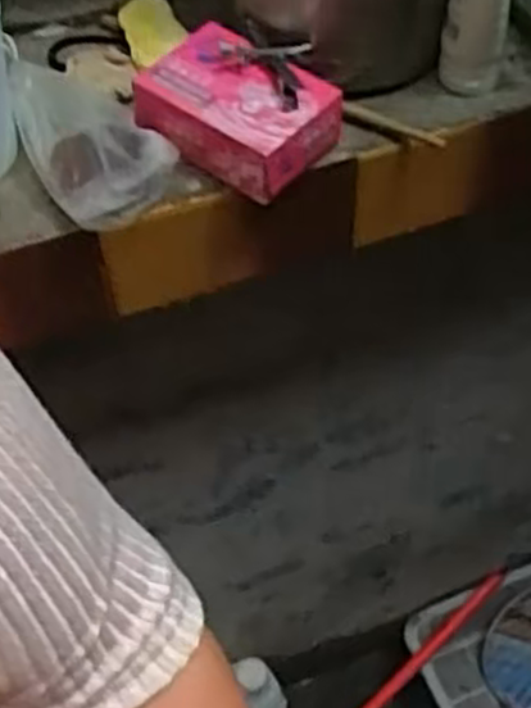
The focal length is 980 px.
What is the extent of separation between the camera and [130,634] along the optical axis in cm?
35.7

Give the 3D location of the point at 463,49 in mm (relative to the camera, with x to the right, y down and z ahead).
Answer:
(118, -181, 586)

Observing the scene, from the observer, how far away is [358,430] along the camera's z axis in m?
0.931

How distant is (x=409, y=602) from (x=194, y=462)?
51.5 centimetres

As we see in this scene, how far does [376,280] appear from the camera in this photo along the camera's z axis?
70.3 centimetres

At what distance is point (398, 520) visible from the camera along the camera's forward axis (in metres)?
1.109

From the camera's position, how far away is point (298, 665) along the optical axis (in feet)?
4.407

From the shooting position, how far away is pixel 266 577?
1.110 metres

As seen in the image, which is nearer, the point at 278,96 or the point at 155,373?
the point at 278,96

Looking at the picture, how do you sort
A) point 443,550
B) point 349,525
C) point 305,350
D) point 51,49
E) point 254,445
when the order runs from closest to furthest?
point 51,49, point 305,350, point 254,445, point 349,525, point 443,550

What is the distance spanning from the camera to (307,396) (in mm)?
827

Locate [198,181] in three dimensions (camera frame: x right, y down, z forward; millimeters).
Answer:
(-37, -96, 553)

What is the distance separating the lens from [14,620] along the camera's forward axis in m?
0.287

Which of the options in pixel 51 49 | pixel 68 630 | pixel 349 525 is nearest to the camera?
pixel 68 630

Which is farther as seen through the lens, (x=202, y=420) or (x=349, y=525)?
(x=349, y=525)

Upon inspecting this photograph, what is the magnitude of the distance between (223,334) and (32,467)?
18.10 inches

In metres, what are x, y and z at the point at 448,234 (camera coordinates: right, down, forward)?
(0.133, -0.087, 0.708)

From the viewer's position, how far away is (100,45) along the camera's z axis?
2.032 ft

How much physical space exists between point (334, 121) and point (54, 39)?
0.680ft

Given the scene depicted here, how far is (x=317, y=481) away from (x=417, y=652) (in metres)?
0.429

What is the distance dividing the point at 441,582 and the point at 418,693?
15.6cm

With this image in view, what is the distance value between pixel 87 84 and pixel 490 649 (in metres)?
1.058

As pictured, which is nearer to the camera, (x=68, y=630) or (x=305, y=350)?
(x=68, y=630)
